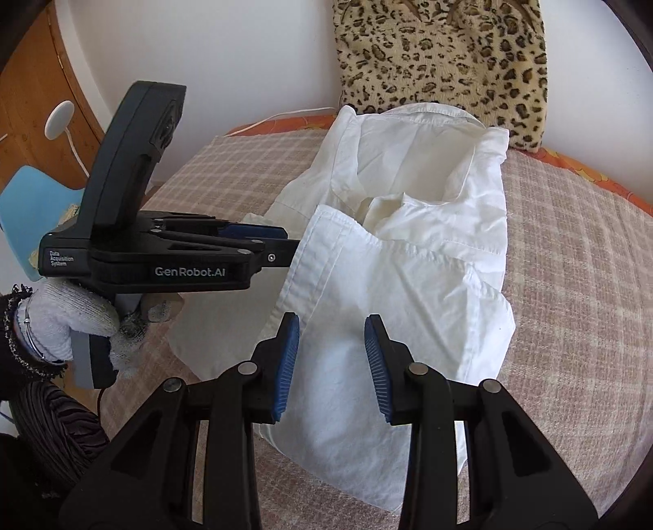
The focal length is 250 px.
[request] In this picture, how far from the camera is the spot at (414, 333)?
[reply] approx. 129 mm
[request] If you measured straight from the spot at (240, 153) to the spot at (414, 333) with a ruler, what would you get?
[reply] approx. 485 mm
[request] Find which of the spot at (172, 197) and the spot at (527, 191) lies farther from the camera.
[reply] the spot at (172, 197)
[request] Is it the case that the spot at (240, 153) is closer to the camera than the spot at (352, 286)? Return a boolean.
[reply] false
